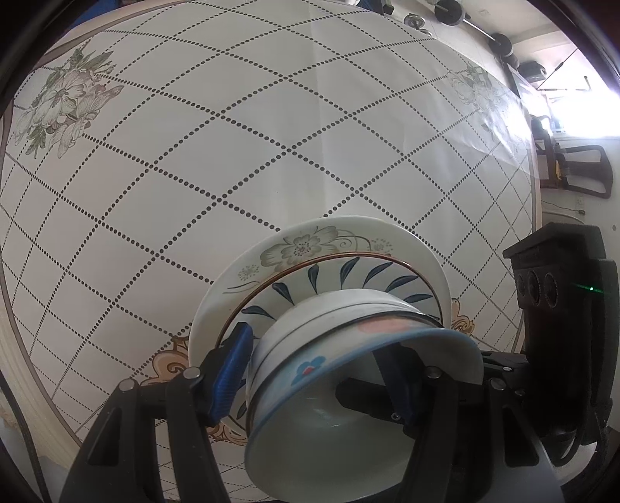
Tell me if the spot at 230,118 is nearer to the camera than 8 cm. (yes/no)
no

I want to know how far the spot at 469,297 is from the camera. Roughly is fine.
approx. 24 cm

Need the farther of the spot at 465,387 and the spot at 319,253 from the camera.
the spot at 319,253

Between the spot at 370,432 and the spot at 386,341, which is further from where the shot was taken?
the spot at 370,432

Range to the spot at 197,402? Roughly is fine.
approx. 6 cm

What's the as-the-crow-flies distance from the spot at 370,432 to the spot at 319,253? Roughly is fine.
approx. 12 cm

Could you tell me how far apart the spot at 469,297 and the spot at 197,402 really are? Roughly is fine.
approx. 29 cm

